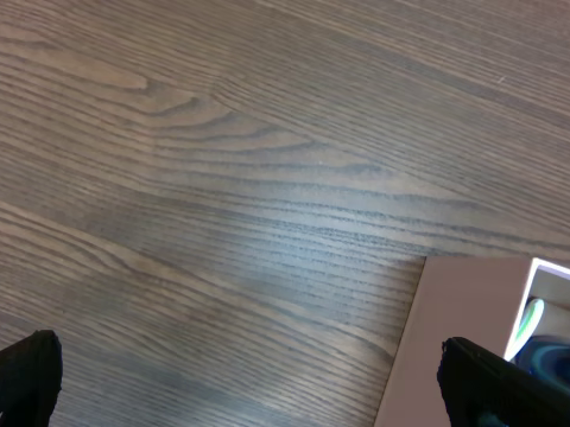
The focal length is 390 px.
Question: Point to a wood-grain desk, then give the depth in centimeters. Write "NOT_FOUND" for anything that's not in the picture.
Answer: (170, 178), 27.4 cm

